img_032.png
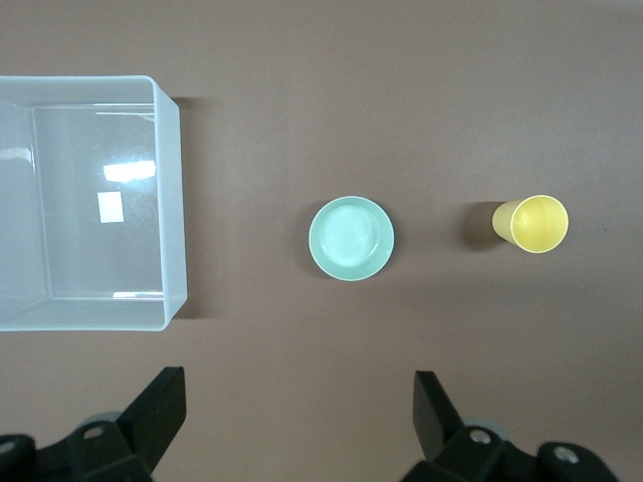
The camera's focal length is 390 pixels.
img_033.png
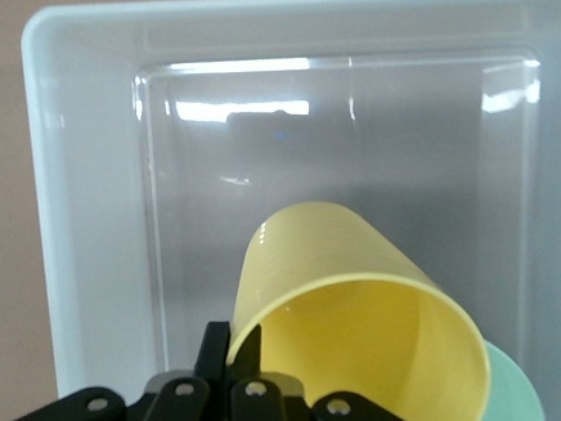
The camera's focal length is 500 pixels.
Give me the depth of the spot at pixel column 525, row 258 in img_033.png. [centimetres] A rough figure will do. That's 29 centimeters.
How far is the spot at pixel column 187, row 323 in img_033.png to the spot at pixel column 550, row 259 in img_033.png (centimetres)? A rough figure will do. Looks like 21 centimeters.
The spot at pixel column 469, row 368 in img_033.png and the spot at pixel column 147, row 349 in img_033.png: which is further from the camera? The spot at pixel column 147, row 349 in img_033.png, it's more distant.
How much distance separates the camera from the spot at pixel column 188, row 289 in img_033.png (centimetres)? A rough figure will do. Somewhere near 30 centimeters.
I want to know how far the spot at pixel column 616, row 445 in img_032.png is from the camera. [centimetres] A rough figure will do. 64 centimeters from the camera.
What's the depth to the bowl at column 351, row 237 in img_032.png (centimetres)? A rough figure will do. It's roughly 59 centimeters from the lens.
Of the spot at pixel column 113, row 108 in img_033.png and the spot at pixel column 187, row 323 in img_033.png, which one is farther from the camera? The spot at pixel column 187, row 323 in img_033.png, it's more distant.
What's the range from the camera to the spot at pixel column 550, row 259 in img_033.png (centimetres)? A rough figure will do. That's 28 centimeters.
